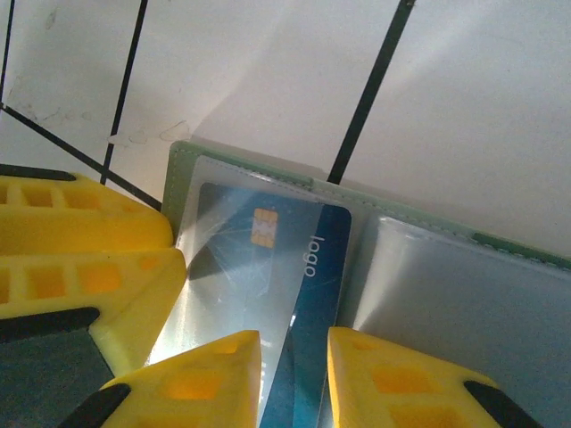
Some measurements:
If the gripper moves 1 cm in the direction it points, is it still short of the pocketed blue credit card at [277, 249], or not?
Yes.

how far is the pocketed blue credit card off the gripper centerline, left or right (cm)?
Something like 0.5 cm to the left.

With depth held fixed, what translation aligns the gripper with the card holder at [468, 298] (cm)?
Move 4.0 cm to the right and 2.0 cm up.

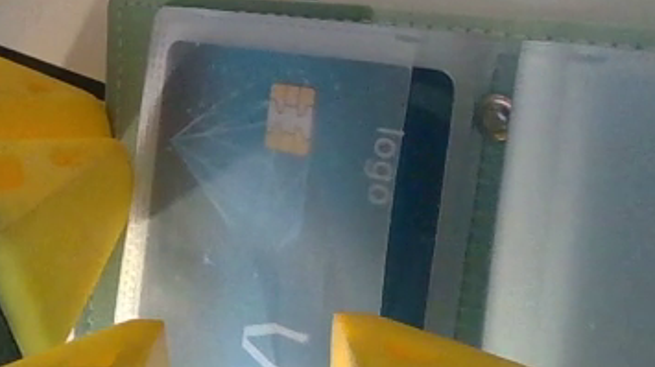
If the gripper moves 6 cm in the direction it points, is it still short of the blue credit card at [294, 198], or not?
No.

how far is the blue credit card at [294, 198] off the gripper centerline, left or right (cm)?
Something like 0.8 cm to the right.

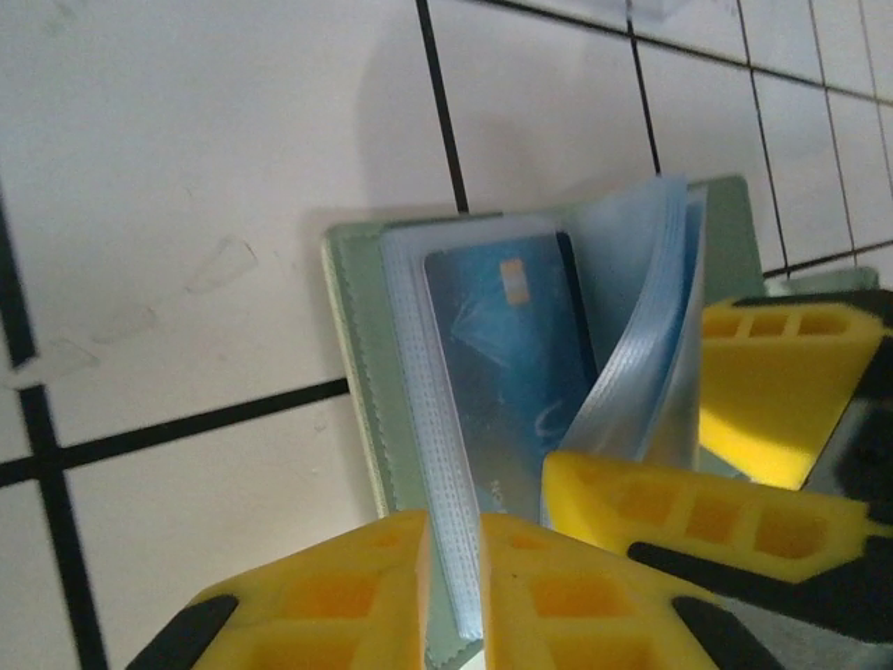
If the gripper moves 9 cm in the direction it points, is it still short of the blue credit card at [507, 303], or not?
No.

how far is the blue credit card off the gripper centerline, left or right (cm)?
Something like 1.4 cm to the right.

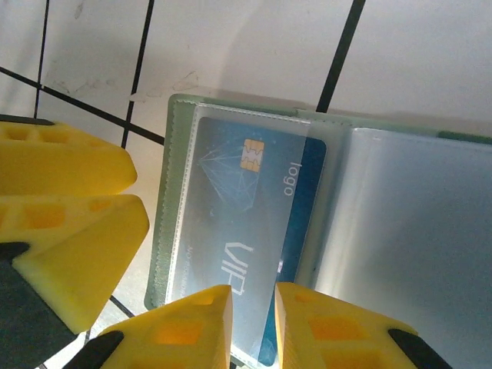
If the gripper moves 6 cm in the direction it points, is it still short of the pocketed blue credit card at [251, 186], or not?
No.

